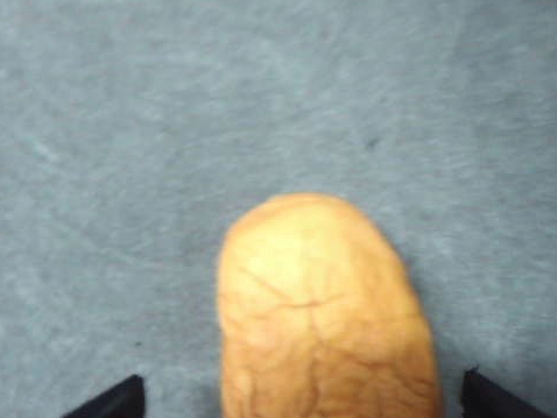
Tell me the horizontal and vertical moves to align the end effector with the potato. Reply in plain English. -> You point straight at the potato after moving 0.005 metres right and 0.003 metres up.
